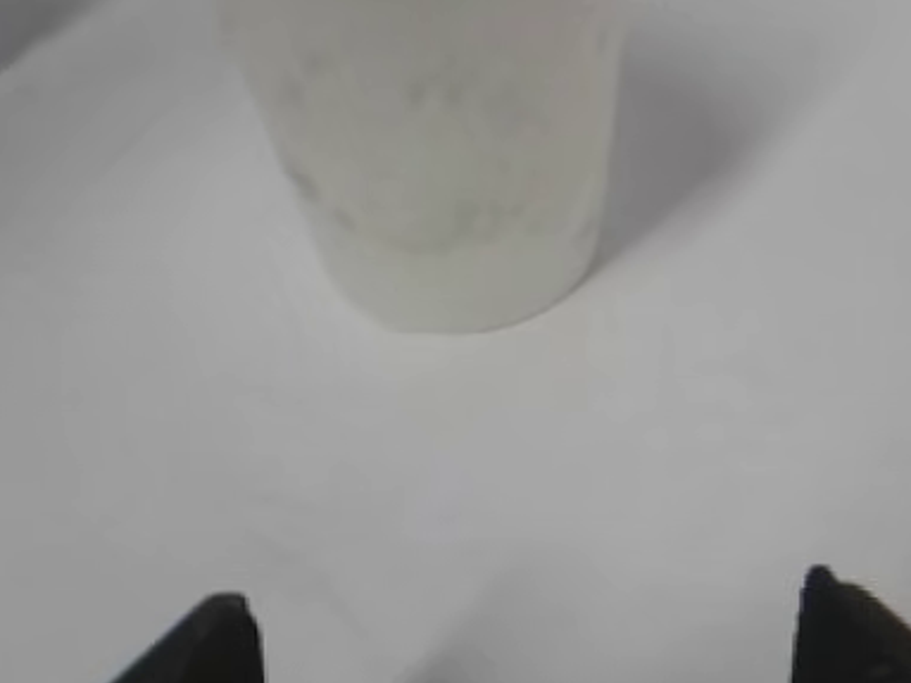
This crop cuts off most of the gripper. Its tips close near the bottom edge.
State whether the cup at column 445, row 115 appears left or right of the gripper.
left
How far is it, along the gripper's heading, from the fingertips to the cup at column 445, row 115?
63 mm
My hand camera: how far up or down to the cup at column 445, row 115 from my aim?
45 mm up
